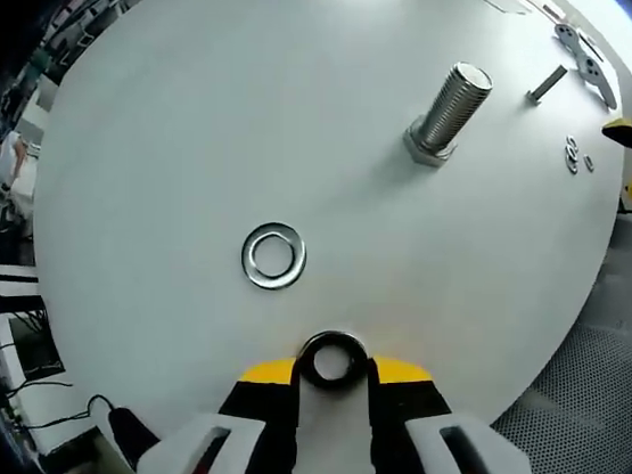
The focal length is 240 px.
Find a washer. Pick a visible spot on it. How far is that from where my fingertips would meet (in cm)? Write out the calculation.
Where the fingertips would meet: pixel (325, 346), depth ≈ 12.4 cm
Washer: pixel (280, 230), depth ≈ 13.0 cm
Forward = object depth − fingertip depth = 13.0 − 12.4 = 0.6 cm
Right of the fingertips ≈ -2.5 cm
Down from the fingertips ≈ -6.3 cm
Total distance = √(forward² + right² + down²) = √(0.6² + (-2.5)² + (-6.3)²) = 6.8 cm
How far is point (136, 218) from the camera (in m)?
0.133
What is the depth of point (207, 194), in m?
0.133
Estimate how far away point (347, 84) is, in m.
0.138
